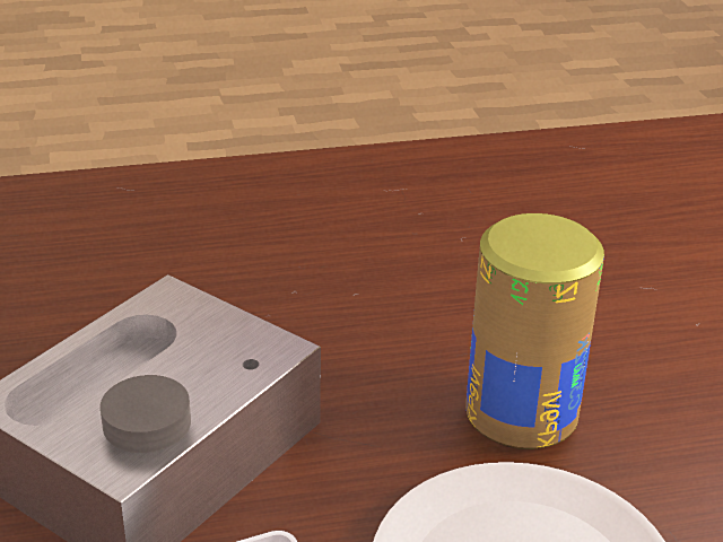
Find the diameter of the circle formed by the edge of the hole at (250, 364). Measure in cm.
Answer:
~0.9 centimetres
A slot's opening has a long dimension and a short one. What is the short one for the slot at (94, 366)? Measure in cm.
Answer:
~3.9 centimetres
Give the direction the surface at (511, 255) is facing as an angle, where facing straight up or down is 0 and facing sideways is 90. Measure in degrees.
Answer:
~1°
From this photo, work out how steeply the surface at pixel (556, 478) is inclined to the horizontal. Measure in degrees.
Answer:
~24°
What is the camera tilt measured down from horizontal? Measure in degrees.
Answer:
~34°
